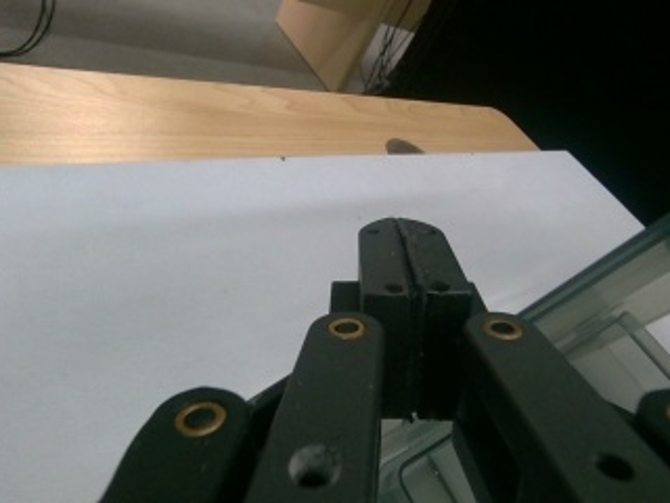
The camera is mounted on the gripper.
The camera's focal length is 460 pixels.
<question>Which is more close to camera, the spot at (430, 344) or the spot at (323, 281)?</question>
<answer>the spot at (430, 344)</answer>
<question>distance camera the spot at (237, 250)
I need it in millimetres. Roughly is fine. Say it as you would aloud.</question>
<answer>two hundred nine millimetres</answer>
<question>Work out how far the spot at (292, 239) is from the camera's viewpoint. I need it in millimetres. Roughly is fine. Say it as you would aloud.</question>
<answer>two hundred twenty-nine millimetres</answer>
